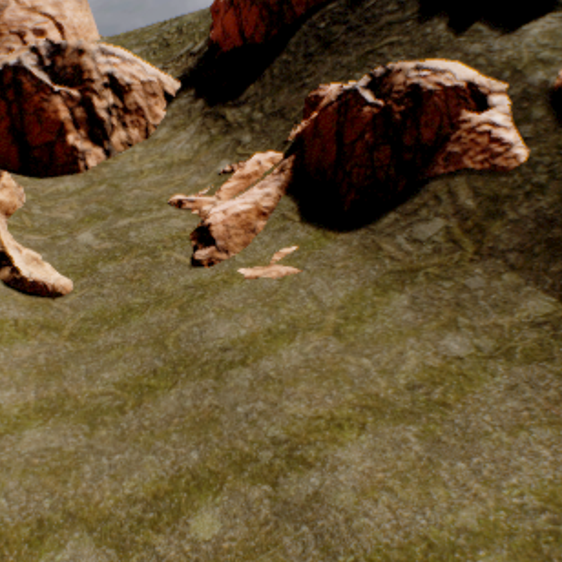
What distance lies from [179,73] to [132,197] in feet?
43.9

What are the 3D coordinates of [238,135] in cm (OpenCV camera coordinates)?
(-193, -603, 2420)

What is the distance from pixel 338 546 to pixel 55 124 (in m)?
21.7

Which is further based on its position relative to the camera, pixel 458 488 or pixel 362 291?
pixel 362 291

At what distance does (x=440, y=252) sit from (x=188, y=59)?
23.7 m

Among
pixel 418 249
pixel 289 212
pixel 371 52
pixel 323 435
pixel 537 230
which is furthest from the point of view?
pixel 371 52

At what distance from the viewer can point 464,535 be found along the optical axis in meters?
9.73

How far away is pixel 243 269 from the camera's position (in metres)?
17.0

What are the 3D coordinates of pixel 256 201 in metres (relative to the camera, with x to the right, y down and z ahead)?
(-0.92, -2.57, 18.89)

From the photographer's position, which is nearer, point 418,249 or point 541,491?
point 541,491

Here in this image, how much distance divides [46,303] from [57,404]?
433cm

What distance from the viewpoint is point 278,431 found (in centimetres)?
1187

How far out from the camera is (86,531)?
1028 cm

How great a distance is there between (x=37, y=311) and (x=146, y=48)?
92.3 feet

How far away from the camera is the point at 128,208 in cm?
2114

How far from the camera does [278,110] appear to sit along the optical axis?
24315 millimetres

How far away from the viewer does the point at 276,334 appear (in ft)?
47.2

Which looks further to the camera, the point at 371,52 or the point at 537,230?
the point at 371,52

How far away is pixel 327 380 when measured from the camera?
12.9 meters

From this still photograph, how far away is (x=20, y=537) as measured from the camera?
10088 mm

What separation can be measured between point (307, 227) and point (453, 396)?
7.52 metres

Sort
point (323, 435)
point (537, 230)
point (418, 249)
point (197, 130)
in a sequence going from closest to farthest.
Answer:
point (323, 435) < point (537, 230) < point (418, 249) < point (197, 130)

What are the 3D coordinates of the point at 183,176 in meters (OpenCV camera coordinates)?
(-4.07, -4.26, 23.25)
